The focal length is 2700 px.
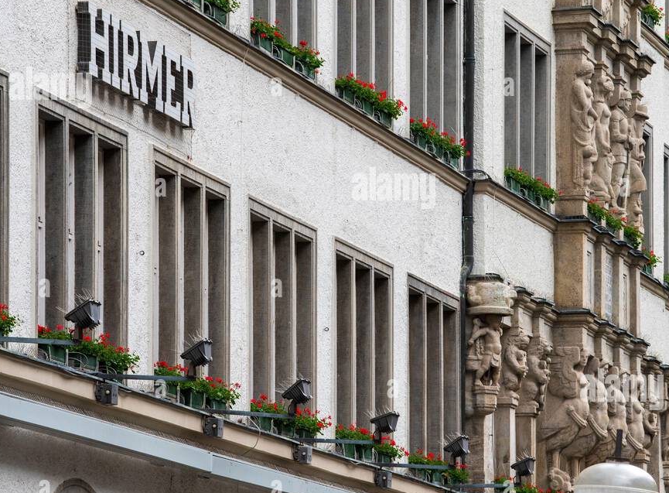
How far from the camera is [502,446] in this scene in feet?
97.4

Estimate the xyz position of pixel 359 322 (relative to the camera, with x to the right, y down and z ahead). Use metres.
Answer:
(0.24, 0.74, 26.20)

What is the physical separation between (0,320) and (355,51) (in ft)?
29.5

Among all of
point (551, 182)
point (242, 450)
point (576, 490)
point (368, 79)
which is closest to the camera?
point (576, 490)

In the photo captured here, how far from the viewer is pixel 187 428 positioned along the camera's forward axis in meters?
21.1

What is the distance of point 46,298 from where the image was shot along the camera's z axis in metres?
19.6

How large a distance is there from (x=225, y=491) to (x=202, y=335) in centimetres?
131

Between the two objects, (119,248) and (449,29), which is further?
(449,29)

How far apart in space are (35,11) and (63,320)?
7.54 feet

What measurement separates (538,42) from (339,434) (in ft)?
27.4

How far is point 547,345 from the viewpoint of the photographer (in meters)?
30.6

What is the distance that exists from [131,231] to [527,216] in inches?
410

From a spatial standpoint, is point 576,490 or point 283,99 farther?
point 283,99

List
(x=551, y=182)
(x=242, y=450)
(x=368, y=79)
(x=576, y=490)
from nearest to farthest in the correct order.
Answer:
1. (x=576, y=490)
2. (x=242, y=450)
3. (x=368, y=79)
4. (x=551, y=182)

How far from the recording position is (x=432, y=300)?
91.6 feet

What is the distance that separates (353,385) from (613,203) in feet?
28.2

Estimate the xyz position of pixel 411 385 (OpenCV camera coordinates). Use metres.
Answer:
(0.79, 1.42, 27.58)

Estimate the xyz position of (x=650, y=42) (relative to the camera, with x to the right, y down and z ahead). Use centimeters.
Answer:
(432, -279, 3670)

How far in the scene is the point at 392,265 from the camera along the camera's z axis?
26.7 m

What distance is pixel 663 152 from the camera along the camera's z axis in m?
37.8

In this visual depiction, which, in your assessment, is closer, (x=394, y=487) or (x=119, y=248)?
(x=119, y=248)

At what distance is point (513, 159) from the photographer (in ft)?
101

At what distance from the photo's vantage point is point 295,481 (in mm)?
23124
